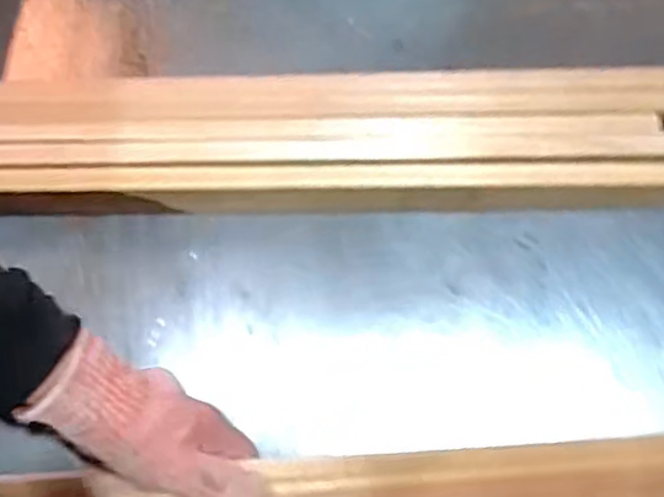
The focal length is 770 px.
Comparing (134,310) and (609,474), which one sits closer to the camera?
(609,474)

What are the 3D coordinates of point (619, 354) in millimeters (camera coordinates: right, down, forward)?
(195, 74, 542)

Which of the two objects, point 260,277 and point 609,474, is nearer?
point 609,474

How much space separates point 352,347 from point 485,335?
0.093m

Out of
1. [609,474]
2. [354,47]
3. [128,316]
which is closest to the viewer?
[609,474]

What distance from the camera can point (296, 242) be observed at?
1.802 ft

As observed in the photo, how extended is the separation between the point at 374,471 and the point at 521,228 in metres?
0.205

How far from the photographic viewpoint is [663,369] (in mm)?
543

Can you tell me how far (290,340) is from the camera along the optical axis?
0.546m

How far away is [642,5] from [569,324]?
0.806ft

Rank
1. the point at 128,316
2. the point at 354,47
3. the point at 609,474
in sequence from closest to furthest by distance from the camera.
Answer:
the point at 609,474 < the point at 128,316 < the point at 354,47

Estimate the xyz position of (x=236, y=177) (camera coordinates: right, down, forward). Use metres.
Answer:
(-0.062, -0.045, 0.497)

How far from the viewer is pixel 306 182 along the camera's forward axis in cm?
50.3

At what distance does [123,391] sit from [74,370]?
0.098ft

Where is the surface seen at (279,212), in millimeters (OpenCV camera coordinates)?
(-38, -25, 554)

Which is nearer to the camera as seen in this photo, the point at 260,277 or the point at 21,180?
the point at 21,180

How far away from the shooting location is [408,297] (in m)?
0.550

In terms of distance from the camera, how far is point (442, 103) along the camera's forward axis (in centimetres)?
51.9

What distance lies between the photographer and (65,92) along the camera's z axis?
50.8cm

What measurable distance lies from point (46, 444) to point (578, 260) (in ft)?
1.269

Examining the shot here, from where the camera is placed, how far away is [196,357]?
53.9 centimetres

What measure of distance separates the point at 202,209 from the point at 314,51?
0.497 ft

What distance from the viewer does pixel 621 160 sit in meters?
0.513
